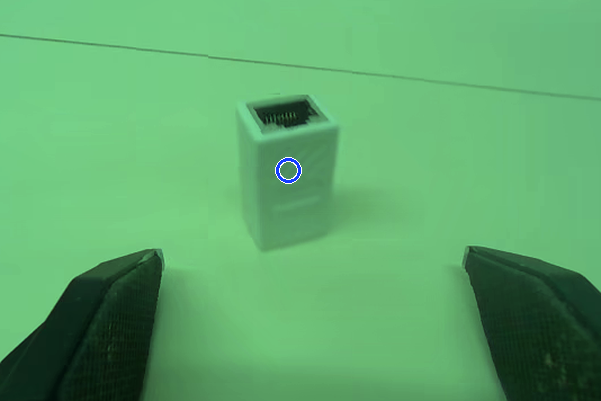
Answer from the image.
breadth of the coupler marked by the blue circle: 2.4 centimeters
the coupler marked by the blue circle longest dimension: 4.0 centimeters
